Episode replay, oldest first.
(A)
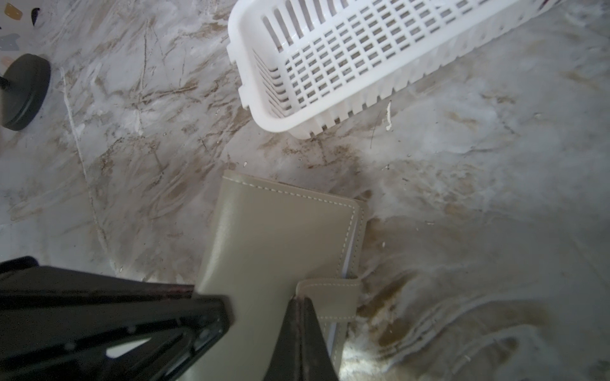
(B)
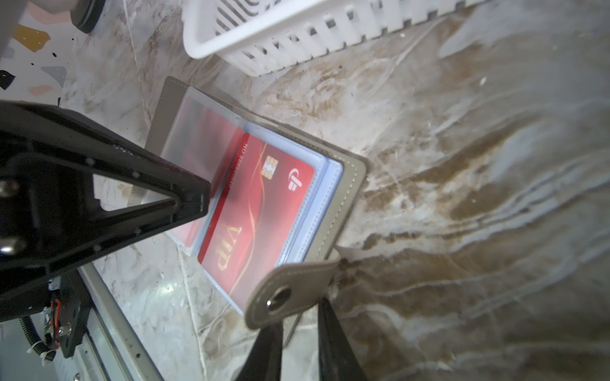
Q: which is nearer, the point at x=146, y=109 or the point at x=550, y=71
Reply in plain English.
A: That's the point at x=550, y=71.
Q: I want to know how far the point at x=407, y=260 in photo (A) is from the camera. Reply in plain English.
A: 4.8 inches, roughly.
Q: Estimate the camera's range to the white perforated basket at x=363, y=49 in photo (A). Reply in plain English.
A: That's 5.9 inches.
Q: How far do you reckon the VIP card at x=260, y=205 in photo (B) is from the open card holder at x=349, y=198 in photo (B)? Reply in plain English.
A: Estimated: 2.0 inches.
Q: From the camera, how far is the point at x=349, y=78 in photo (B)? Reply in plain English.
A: It's 4.4 inches away.
